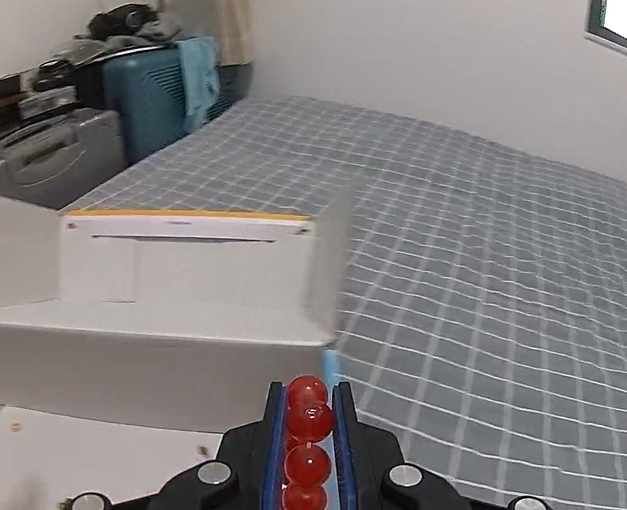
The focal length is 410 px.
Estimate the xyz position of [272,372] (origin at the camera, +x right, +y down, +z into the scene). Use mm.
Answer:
(-30, 86, 288)

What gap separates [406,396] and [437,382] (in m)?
0.04

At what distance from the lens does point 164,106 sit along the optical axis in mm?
956

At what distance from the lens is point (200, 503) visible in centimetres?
6.3

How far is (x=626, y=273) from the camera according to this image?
2.143 ft

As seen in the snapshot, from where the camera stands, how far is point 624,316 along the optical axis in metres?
0.54

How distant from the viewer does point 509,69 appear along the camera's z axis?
3.094ft

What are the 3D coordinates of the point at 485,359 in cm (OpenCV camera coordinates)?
(20.6, 12.1, 44.5)

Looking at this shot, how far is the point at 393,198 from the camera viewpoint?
31.70 inches

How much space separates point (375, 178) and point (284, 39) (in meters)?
0.61

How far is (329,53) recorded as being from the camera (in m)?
1.12

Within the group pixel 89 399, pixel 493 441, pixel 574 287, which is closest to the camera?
pixel 89 399

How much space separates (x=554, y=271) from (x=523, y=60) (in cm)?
64.4

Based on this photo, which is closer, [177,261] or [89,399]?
[89,399]

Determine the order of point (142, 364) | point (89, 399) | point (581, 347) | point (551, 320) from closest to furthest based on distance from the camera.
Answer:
point (142, 364)
point (89, 399)
point (581, 347)
point (551, 320)

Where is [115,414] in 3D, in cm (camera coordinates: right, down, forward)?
(-18.1, 14.1, 31.7)

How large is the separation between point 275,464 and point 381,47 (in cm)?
118.6

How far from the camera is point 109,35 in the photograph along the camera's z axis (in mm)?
861

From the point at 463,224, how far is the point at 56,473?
0.74 meters

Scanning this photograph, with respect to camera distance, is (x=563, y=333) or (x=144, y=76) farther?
(x=144, y=76)

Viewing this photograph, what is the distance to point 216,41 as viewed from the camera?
42.06 inches

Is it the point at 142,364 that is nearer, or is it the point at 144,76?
the point at 142,364

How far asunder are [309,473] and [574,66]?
1188 millimetres
